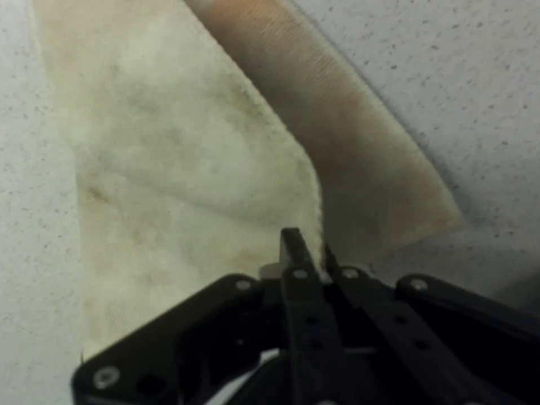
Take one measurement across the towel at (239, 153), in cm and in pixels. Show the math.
Real span ≈ 18.5 cm
Opposite edges: (77, 177), (403, 130)
Apparent span = √((403 - 77)² + (177 - 130)²) = 329 px
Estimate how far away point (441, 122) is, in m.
0.206
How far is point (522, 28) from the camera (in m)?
0.186
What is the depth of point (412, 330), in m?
0.094
